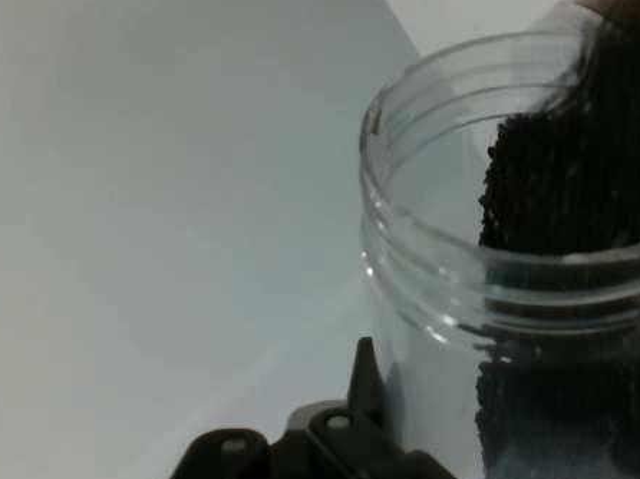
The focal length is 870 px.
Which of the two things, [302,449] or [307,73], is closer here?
[302,449]

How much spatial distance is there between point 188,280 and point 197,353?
0.091 m

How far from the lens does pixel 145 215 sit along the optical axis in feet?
2.750

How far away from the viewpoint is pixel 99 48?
756 millimetres

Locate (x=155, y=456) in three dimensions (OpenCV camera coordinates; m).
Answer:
(-0.175, 0.233, 0.936)

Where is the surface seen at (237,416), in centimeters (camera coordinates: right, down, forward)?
(-9.0, 19.4, 95.2)

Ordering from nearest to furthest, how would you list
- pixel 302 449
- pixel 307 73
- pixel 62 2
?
pixel 302 449
pixel 62 2
pixel 307 73

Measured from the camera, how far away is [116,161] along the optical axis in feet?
2.636

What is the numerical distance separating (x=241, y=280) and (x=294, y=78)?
220mm

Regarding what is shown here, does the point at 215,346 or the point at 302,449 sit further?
the point at 215,346

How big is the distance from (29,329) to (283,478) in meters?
0.735

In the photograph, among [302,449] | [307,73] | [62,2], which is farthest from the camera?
[307,73]

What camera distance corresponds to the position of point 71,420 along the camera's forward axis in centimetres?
89.0

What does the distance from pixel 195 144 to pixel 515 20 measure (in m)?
0.356

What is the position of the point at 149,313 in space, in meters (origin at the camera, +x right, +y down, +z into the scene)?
(-0.171, 0.075, 0.884)

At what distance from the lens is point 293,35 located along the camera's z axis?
2.752 ft

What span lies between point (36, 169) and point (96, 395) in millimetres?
250

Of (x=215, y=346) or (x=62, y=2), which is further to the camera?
(x=215, y=346)

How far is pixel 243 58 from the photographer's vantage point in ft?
2.701

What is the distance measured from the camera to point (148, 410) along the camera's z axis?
3.057 ft

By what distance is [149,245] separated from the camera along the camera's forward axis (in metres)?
0.854

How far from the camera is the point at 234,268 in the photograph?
2.997ft

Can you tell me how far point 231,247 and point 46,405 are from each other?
0.237 meters
